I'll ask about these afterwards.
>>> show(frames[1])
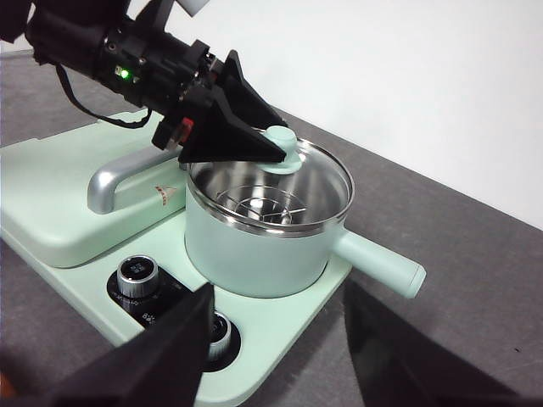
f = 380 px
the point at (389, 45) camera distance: 671 mm
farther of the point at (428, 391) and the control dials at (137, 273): The control dials at (137, 273)
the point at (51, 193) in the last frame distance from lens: 366 mm
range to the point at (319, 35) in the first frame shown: 735 mm
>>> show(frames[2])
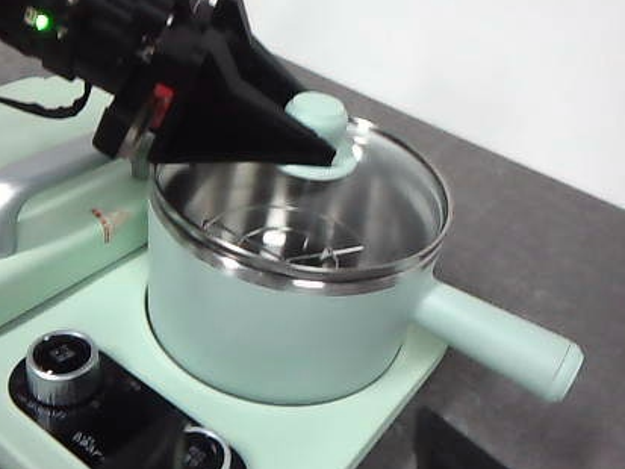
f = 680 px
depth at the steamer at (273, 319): 315 mm
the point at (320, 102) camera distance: 339 mm
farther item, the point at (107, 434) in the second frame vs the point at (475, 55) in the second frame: The point at (475, 55) in the second frame
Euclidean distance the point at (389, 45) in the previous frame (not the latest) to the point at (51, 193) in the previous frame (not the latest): 576 mm
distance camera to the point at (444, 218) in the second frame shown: 352 mm
